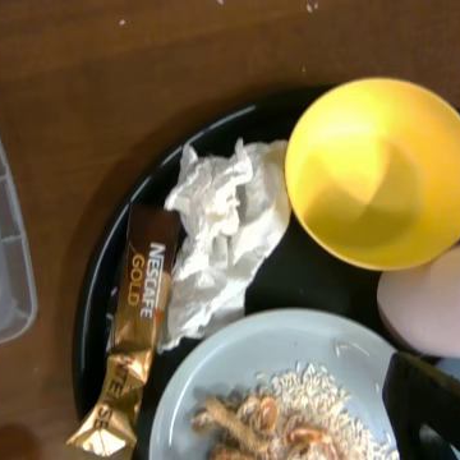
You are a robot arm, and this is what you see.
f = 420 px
Prompt: Would the gold wrapper be right of centre in a horizontally flipped copy of this image?
Response: Yes

Prompt: Which vertical rule-of-thirds line is the yellow bowl at (385, 168) farther from: right or left?
Response: Left

